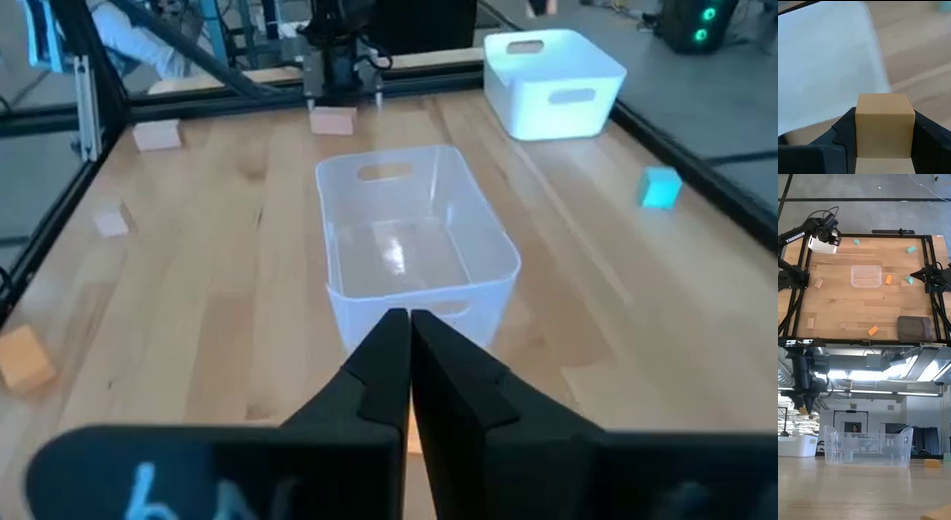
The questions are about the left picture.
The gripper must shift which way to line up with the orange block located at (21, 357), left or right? For the orange block located at (21, 357), it's left.
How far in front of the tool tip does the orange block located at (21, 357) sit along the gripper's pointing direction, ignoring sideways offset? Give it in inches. Looks like 8.8 in.
